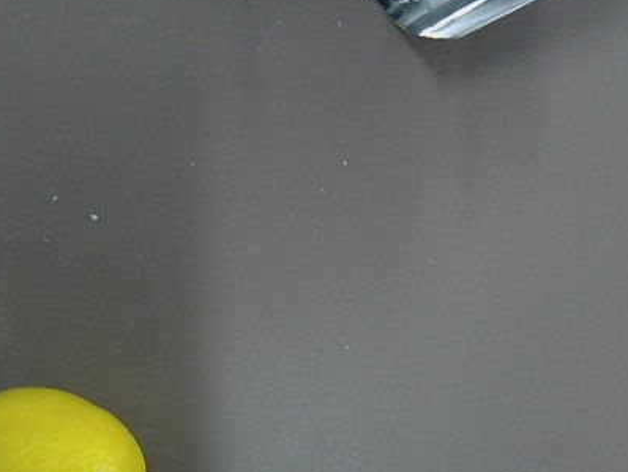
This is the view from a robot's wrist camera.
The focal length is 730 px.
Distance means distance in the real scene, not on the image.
| point-to-point distance pixel [142, 190]–pixel [409, 349] | 14.7 cm |
| depth of pixel [409, 349] | 34.8 cm |
| pixel [613, 300] z distance from camera | 34.7 cm |
| estimated 3D distance, pixel [68, 169] to pixel [191, 174] | 5.7 cm |
| pixel [104, 442] distance from viewpoint | 30.7 cm |
| pixel [177, 262] z distance from camera | 34.6 cm |
